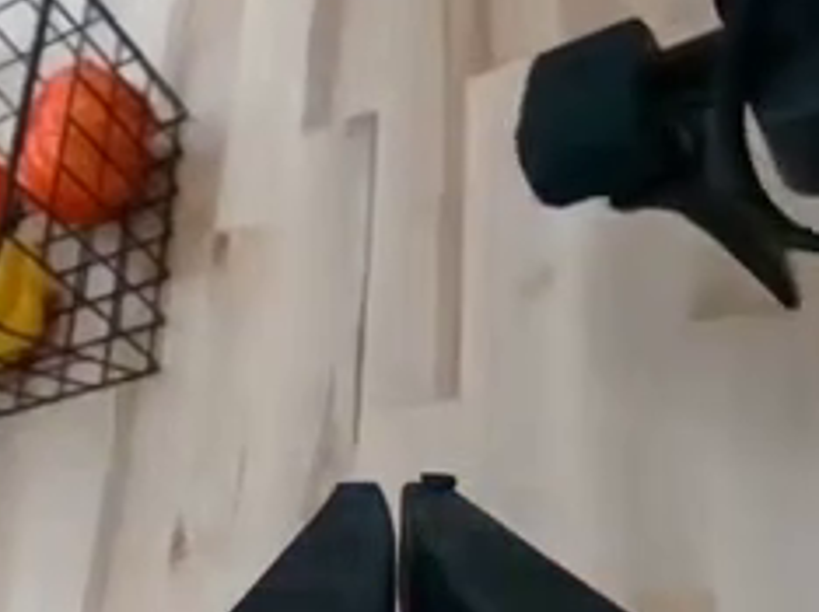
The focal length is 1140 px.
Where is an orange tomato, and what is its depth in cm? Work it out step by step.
Pixel: (89, 134)
Opposite edges: (73, 225), (104, 68)
Apparent size = sqrt((104 - 73)**2 + (225 - 68)**2) = 160 px
Physical size ~ 8.0 cm
Depth = focal length * physical size / apparent size = 1140 * 8.0 / 160 = 57.0 cm
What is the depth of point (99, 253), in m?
0.588
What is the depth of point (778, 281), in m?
0.367
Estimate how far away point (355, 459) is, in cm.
44.5
